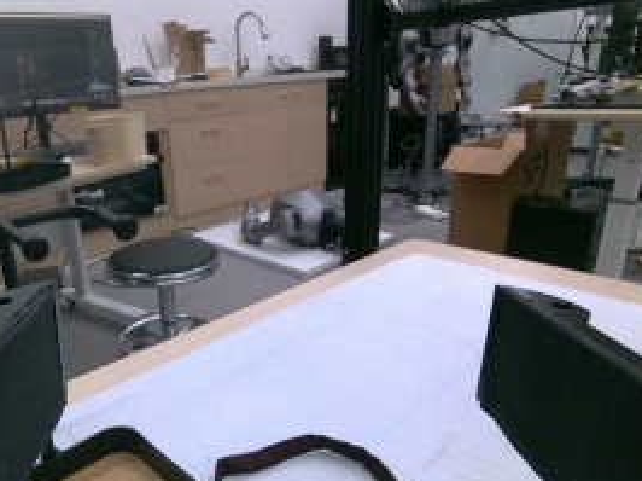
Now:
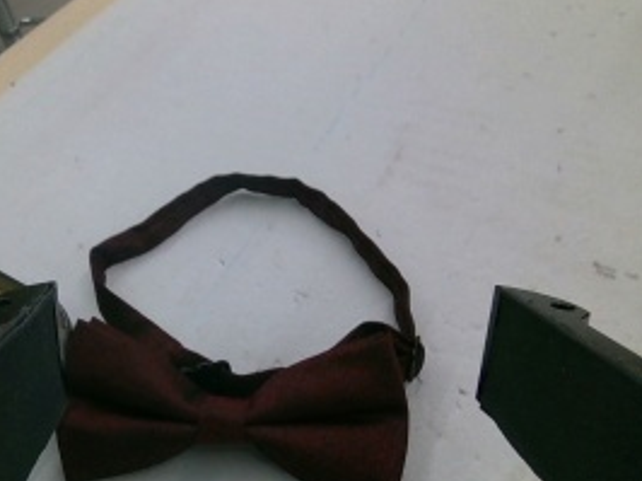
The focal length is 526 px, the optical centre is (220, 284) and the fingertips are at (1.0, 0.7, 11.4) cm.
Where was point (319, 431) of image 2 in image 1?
out of view
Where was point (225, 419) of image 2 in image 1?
out of view
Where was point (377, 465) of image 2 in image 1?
out of view
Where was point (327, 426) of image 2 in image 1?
out of view
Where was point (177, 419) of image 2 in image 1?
out of view
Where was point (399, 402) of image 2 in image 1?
out of view
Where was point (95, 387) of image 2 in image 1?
out of view
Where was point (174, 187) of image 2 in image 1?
[279, 435]
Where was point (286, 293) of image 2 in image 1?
out of view
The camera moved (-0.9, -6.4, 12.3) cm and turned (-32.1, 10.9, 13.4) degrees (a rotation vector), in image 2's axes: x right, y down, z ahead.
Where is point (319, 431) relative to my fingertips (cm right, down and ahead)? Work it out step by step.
In image 1: out of view, so can't triangulate
Depth by eye ≈ 17.0 cm
Right of the camera = (x - centre x) × depth / focal length = (319 - 220) × 17.0 / 526 = 3.2 cm
Down from the camera = (y - centre y) × depth / focal length = (431 - 284) × 17.0 / 526 = 4.8 cm
From the fingertips = (right, down, depth) - fingertips = (3.2, 4.8, 17.0) - (1.0, 0.7, 11.4) = (2.2, 4.1, 5.6) cm
If I closed now, would that point be between the fingertips? no
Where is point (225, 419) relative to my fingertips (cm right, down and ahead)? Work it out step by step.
In image 1: out of view, so can't triangulate
Depth by eye ≈ 17.3 cm
Right of the camera = (x - centre x) × depth / focal length = (225 - 220) × 17.3 / 526 = 0.2 cm
Down from the camera = (y - centre y) × depth / focal length = (419 - 284) × 17.3 / 526 = 4.4 cm
From the fingertips = (right, down, depth) - fingertips = (0.2, 4.4, 17.3) - (1.0, 0.7, 11.4) = (-0.8, 3.7, 5.9) cm
If I closed now, would that point be between the fingertips? no
